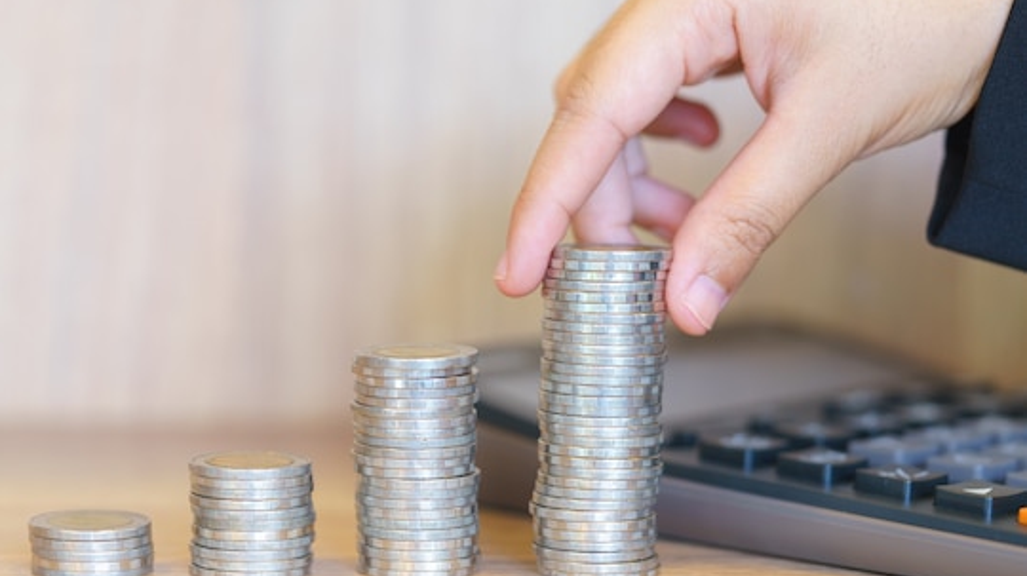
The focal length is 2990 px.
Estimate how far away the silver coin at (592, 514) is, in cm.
63.0
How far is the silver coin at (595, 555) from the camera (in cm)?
62.9
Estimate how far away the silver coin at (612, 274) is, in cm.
63.2
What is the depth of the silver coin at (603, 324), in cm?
63.3
